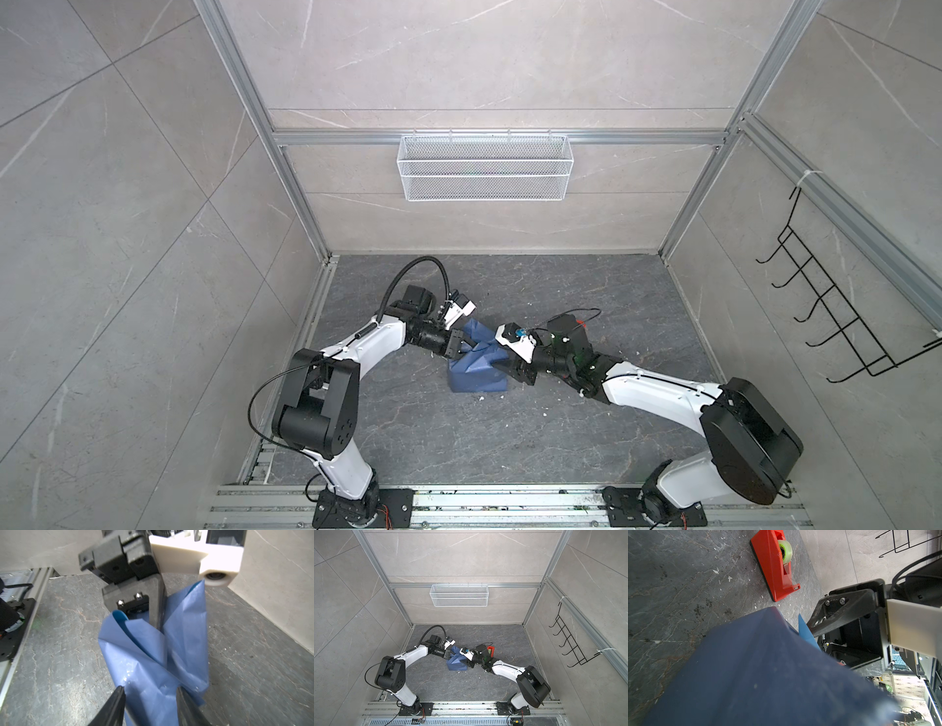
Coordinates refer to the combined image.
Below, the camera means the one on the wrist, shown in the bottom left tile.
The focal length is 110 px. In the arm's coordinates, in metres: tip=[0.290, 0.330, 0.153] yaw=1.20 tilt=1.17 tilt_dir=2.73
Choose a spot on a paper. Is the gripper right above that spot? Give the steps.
Paper: pixel (153, 665)
Spot straight below the gripper: (152, 690)
Gap right in the picture ≈ -0.001 m
Gap up in the picture ≈ 0.013 m
Picture right, in the arm's axes = (cos(yaw), sin(yaw)) = (cos(1.20), sin(1.20)) = (0.362, 0.932)
Picture up, in the arm's axes = (-sin(yaw), cos(yaw)) = (-0.932, 0.362)
Move = gap right · picture right + gap up · picture up = -0.001 · (0.362, 0.932) + 0.013 · (-0.932, 0.362) = (-0.012, 0.004) m
New position = tip + move = (0.290, 0.330) + (-0.012, 0.004) = (0.278, 0.334) m
Length of the move = √((-0.012)² + 0.004²) = 0.013 m
Lined up (within 0.02 m)? 0.013 < 0.02, so yes
